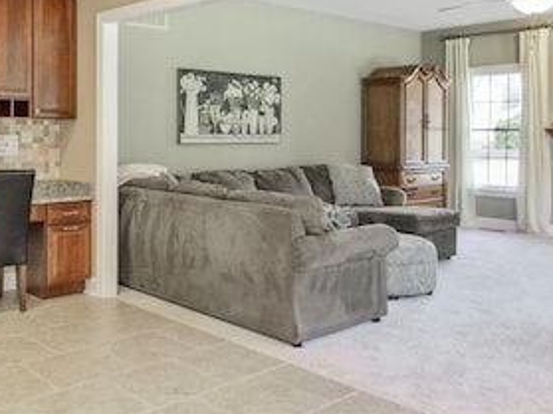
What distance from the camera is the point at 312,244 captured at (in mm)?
3988

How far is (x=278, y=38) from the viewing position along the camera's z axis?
7.39m

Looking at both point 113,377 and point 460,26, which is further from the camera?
point 460,26

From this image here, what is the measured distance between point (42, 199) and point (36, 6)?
1.52 metres

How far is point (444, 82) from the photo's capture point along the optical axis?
901 centimetres

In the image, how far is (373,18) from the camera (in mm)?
8516

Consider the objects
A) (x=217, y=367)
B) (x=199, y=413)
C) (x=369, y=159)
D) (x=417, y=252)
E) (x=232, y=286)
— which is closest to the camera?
(x=199, y=413)

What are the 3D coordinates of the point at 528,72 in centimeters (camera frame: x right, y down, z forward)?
(311, -174, 853)

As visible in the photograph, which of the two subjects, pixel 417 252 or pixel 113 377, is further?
pixel 417 252

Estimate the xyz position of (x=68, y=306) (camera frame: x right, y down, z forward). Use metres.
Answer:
(-1.56, 0.74, 4.64)

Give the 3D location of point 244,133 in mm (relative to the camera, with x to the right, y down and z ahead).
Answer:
(-371, -816, 6987)

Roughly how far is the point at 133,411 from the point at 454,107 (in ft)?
24.1

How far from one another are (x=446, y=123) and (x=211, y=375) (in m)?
6.56

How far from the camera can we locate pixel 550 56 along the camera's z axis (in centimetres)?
845

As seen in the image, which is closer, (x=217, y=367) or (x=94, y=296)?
(x=217, y=367)

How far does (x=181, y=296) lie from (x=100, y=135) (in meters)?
1.39

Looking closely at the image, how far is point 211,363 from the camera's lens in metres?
3.69

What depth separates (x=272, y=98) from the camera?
24.0 ft

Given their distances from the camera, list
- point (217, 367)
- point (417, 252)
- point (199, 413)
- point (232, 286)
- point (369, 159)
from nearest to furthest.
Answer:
point (199, 413) < point (217, 367) < point (232, 286) < point (417, 252) < point (369, 159)

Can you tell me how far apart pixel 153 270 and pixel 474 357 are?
90.3 inches

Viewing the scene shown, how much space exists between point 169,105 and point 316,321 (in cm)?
290

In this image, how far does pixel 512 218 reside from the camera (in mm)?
9013

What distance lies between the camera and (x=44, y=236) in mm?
4648
